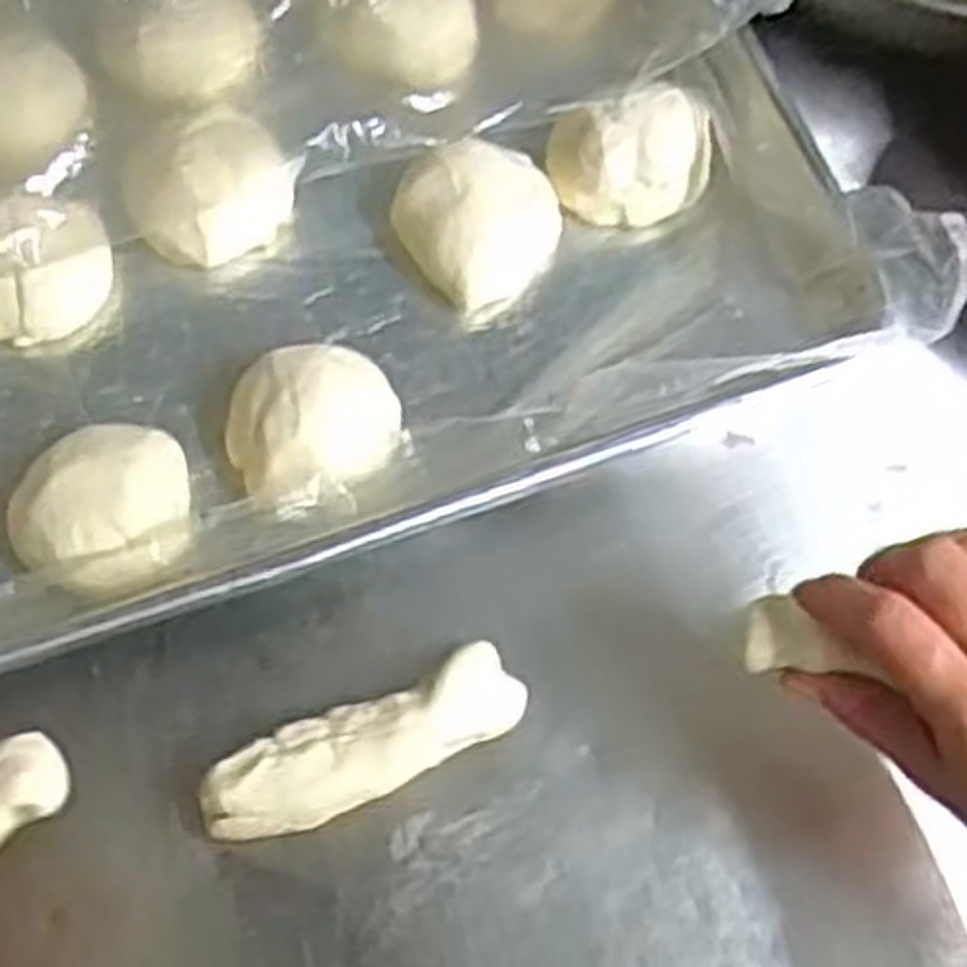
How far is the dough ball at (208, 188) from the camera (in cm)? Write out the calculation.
Opposite edges: (119, 185), (295, 185)
Real span ≈ 8.1 cm
Apparent span = 295 - 119 = 176 px
Focal length ≈ 1290 px
Depth = focal length * real span / apparent span = 1290 * 8.1 / 176 = 59.4 cm
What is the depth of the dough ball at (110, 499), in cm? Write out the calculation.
Opposite edges: (4, 513), (192, 514)
Real span ≈ 8.0 cm
Apparent span = sqrt((192 - 4)^2 + (514 - 513)^2) = 188 px
Depth = focal length * real span / apparent span = 1290 * 8.0 / 188 = 54.9 cm
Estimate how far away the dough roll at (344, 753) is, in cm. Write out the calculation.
Opposite edges: (203, 825), (517, 677)
Real span ≈ 13.7 cm
Apparent span = sqrt((517 - 203)^2 + (825 - 677)^2) = 347 px
Depth = focal length * real span / apparent span = 1290 * 13.7 / 347 = 50.9 cm
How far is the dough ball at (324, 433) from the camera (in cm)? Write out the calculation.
Opposite edges: (225, 423), (403, 423)
Real span ≈ 7.7 cm
Apparent span = 403 - 225 = 178 px
Depth = focal length * real span / apparent span = 1290 * 7.7 / 178 = 55.8 cm
